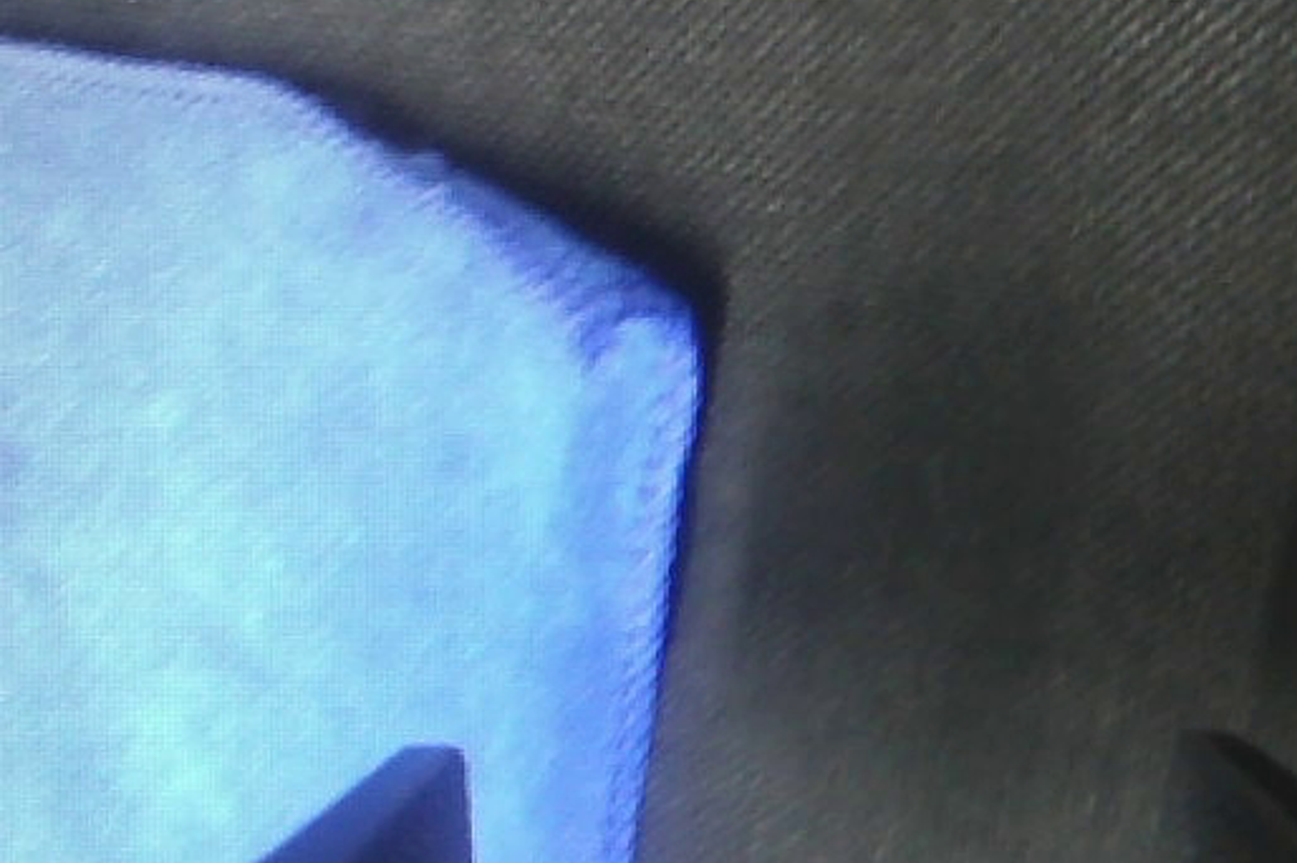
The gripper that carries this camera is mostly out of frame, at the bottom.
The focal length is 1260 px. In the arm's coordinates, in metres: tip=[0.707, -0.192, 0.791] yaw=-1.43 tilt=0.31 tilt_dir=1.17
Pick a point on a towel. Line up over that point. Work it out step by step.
Towel: at (344, 427)
Where the gripper would land: (877, 710)
Error right in the picture ≈ -0.070 m
Error up in the picture ≈ 0.031 m
Picture right, in the arm's axes = (cos(yaw), sin(yaw)) = (cos(-1.43), sin(-1.43)) = (0.140, -0.990)
Picture up, in the arm's axes = (-sin(yaw), cos(yaw)) = (0.990, 0.140)
Move = error right × picture right + error up × picture up = -0.070 × (0.140, -0.990) + 0.031 × (0.990, 0.140) = (0.021, 0.074) m
New position = tip + move = (0.707, -0.192) + (0.021, 0.074) = (0.728, -0.118) m
Distance to move = √(0.021² + 0.074²) = 0.077 m
Lined up before moving (within 0.02 m)? 0.077 ≥ 0.02, so no
